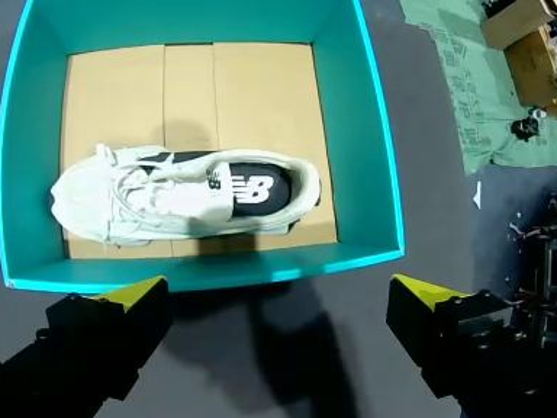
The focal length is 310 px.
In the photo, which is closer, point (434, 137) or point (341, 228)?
point (341, 228)

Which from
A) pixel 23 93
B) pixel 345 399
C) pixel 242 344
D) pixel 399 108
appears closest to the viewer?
pixel 23 93

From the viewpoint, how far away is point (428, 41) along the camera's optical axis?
0.481m

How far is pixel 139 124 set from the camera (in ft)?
1.120

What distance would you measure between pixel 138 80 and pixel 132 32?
6.4 centimetres

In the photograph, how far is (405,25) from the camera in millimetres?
469

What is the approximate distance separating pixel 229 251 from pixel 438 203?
1.112 ft

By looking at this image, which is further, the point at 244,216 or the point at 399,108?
the point at 399,108

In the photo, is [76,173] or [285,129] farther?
[285,129]

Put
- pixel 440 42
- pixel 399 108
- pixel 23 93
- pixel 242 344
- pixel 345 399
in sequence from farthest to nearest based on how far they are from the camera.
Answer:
pixel 440 42, pixel 399 108, pixel 345 399, pixel 242 344, pixel 23 93

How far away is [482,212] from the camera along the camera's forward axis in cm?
146.3

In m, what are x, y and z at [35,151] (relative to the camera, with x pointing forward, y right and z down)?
(0.251, -0.261, -0.052)

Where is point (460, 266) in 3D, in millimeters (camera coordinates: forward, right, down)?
(469, 318, 110)

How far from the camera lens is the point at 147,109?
0.344 meters

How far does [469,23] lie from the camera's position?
5.116 ft

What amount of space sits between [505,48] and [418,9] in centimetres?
89.2

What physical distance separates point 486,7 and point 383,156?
2575 mm

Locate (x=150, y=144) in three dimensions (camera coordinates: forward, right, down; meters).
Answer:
(0.345, -0.156, -0.075)

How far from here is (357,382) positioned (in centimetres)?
40.9

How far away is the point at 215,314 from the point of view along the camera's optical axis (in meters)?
0.364

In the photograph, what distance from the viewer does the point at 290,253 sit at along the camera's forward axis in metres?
0.338

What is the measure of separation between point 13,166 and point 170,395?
0.333 m

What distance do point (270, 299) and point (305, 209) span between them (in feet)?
0.517
